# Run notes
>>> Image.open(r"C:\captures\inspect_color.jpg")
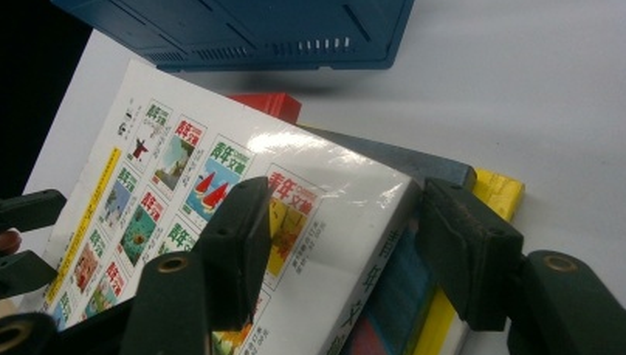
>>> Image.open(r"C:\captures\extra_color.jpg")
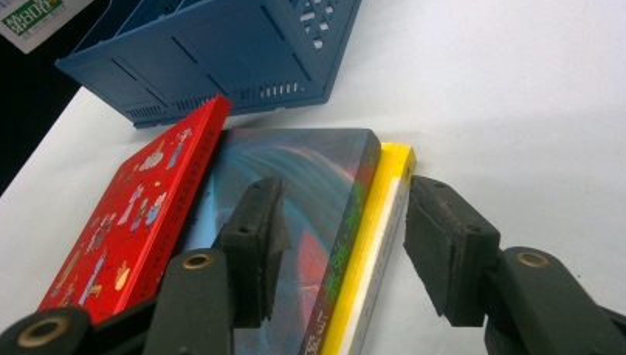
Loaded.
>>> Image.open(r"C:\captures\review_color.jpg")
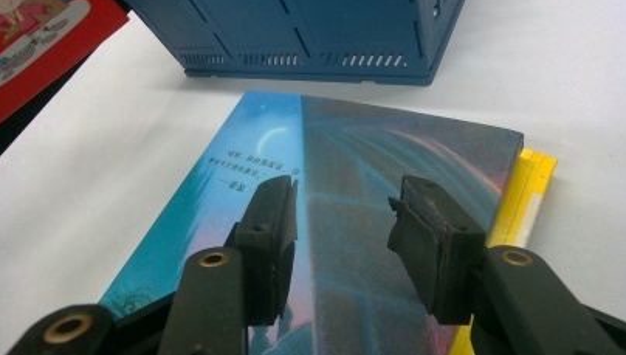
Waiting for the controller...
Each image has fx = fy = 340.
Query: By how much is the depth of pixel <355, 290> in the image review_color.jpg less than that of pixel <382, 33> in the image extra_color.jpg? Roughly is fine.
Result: 132 millimeters
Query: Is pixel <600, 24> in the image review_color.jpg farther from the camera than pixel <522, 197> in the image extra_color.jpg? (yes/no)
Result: yes
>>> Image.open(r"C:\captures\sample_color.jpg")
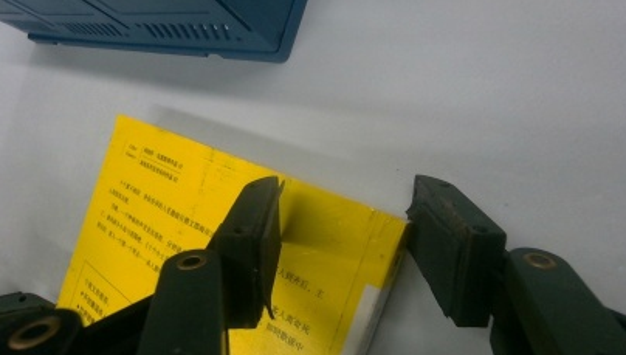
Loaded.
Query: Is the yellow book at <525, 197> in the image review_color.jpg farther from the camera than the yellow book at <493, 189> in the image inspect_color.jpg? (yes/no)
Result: yes
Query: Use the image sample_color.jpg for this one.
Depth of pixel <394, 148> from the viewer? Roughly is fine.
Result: 117 millimeters
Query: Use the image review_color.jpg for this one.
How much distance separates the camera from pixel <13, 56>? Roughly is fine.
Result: 212 millimeters
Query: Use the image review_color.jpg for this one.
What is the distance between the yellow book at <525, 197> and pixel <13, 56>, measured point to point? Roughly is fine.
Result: 300 millimeters
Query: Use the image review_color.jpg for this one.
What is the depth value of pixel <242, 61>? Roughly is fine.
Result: 286 millimeters
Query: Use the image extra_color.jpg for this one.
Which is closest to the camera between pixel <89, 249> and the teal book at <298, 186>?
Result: the teal book at <298, 186>
